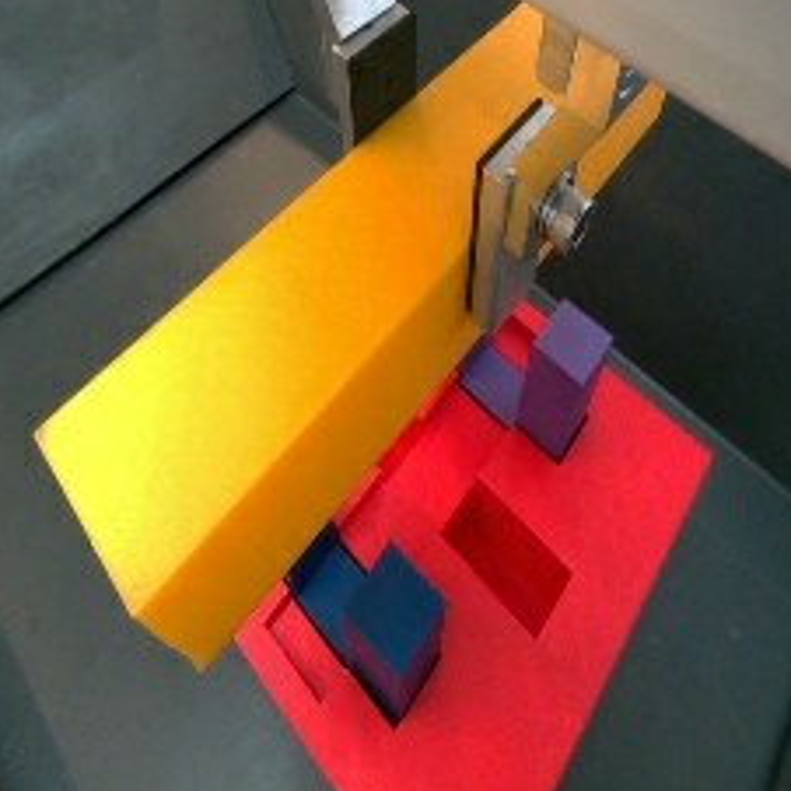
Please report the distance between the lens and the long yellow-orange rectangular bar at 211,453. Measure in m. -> Approx. 0.099 m.
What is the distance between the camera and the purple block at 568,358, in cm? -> Approx. 27.2 cm.
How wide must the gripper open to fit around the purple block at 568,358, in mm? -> Approx. 32 mm.
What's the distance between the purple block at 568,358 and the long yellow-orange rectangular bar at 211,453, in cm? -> Approx. 20.9 cm.
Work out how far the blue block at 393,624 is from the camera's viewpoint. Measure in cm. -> Approx. 21.4 cm.
